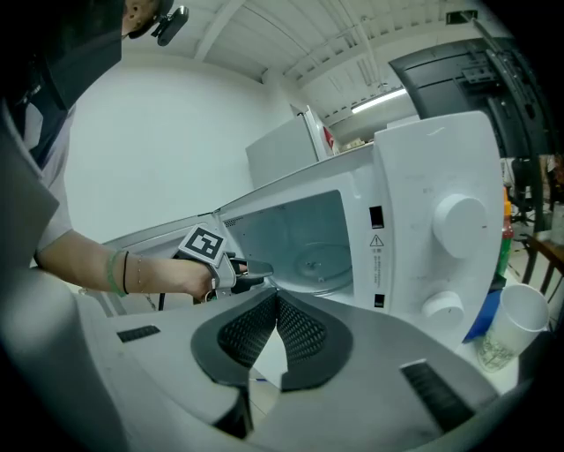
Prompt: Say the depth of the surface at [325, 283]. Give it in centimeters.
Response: About 25.6 cm from the camera.

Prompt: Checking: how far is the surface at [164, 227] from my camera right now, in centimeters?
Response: I'd estimate 21.8 cm.

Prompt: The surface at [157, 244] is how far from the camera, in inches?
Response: Approximately 8.0 in.

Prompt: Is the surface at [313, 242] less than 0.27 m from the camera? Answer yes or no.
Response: No.

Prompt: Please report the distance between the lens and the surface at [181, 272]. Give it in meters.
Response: Estimated at 0.165 m.

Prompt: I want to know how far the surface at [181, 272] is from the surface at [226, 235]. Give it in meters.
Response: About 0.166 m apart.

